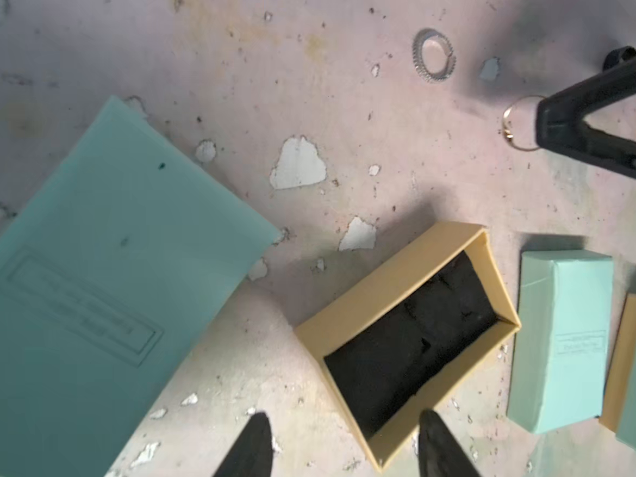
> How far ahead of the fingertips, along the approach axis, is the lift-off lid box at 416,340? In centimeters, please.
4.0 centimeters
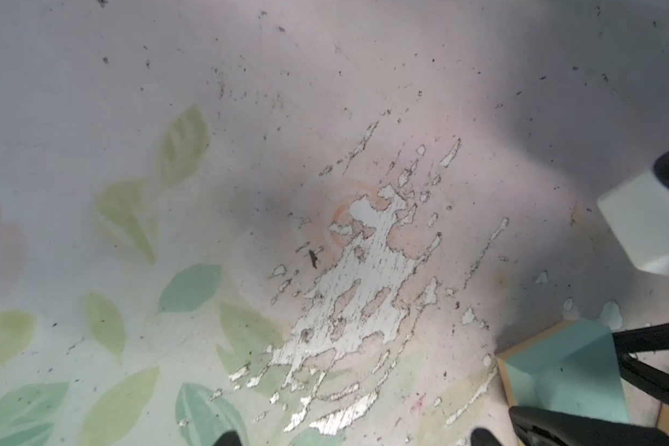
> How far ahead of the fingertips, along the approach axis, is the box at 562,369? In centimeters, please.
5.9 centimeters
